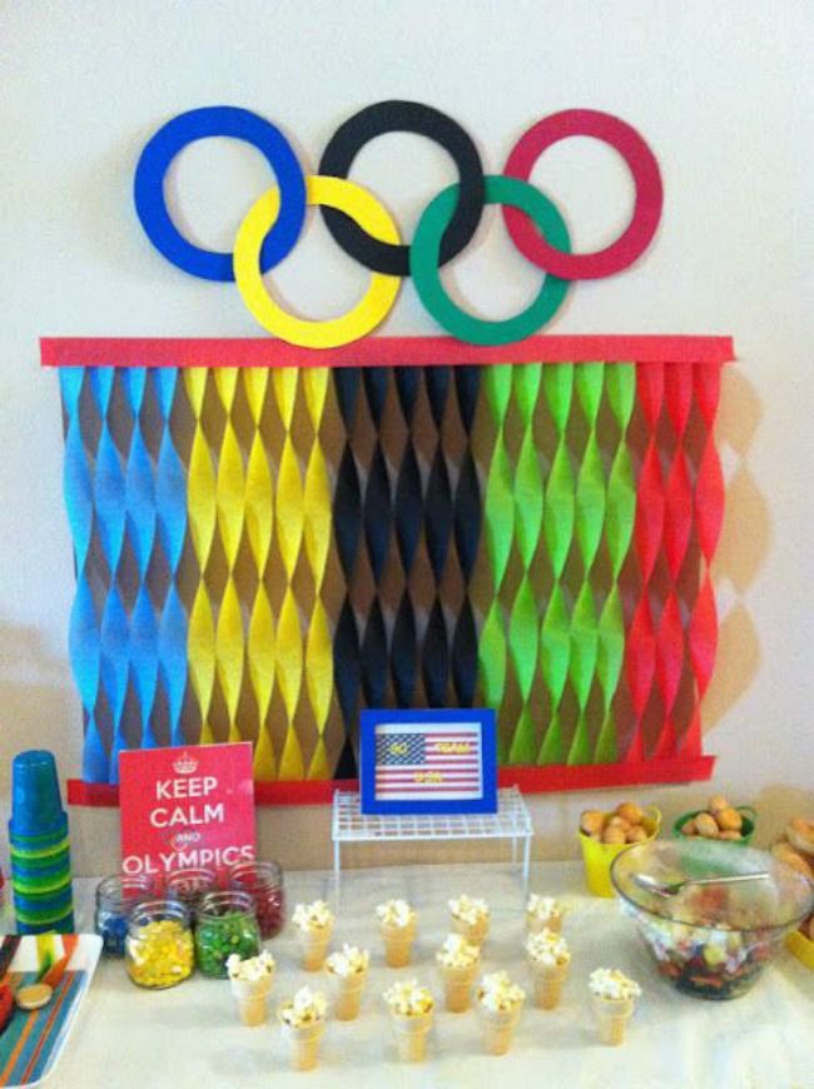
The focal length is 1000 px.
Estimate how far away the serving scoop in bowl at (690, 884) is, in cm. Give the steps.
Endpoints: (633, 880), (770, 878)
Real size ≈ 17.6 cm
Size in pixels = √((770 - 633)² + (880 - 878)²) = 137 px
Depth = focal length · real size / size in pixels = 1000 · 17.6 / 137 = 128.5 cm
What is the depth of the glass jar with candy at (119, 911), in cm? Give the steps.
Endpoints: (144, 877), (104, 954)
Real size ≈ 11.2 cm
Size in pixels = √((144 - 104)² + (954 - 877)²) = 87 px
Depth = focal length · real size / size in pixels = 1000 · 11.2 / 87 = 128.7 cm
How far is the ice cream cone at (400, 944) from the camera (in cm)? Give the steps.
Endpoints: (397, 927), (397, 968)
Real size ≈ 5.0 cm
Size in pixels = 968 - 927 = 41 px
Depth = focal length · real size / size in pixels = 1000 · 5.0 / 41 = 122.0 cm
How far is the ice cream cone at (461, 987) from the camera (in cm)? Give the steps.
Endpoints: (458, 968), (458, 1013)
Real size ≈ 5.2 cm
Size in pixels = 1013 - 968 = 45 px
Depth = focal length · real size / size in pixels = 1000 · 5.2 / 45 = 115.6 cm
